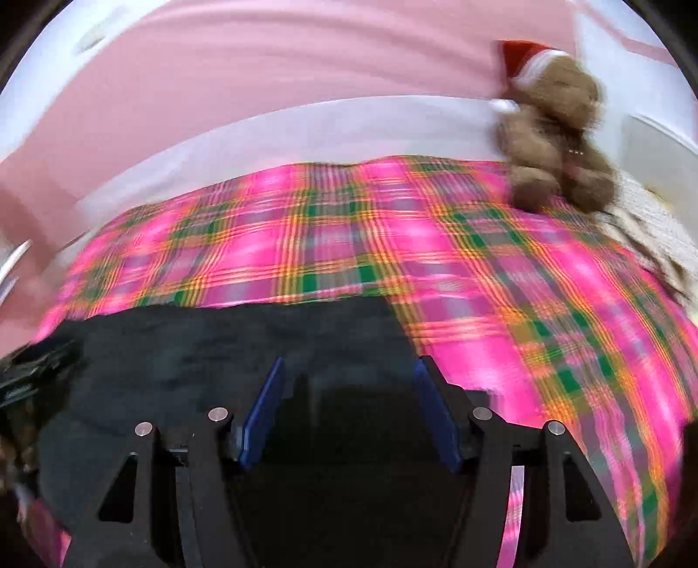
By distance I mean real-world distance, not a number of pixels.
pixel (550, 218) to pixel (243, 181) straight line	718 millimetres.
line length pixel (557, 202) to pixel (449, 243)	383 millimetres.
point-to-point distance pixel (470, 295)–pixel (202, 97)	726 millimetres.
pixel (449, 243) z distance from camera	388 millimetres.
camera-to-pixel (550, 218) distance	425 millimetres.
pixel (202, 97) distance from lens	464 millimetres.
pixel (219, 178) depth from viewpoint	628 millimetres.
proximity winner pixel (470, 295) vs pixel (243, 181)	Pixel (470, 295).
